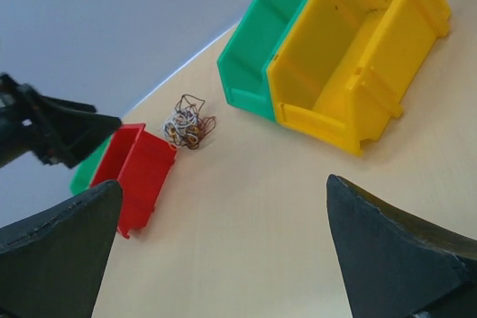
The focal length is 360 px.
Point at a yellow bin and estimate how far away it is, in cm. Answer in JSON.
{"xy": [346, 62], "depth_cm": 40.7}
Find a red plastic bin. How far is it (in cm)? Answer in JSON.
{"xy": [138, 159], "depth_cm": 57.0}
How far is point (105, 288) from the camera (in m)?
0.596
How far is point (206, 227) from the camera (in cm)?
46.9
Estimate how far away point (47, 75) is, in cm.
82.2
